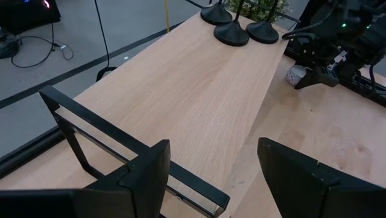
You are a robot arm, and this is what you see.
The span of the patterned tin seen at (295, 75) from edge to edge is 6 cm.
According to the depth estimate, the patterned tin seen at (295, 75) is 53 cm from the camera.
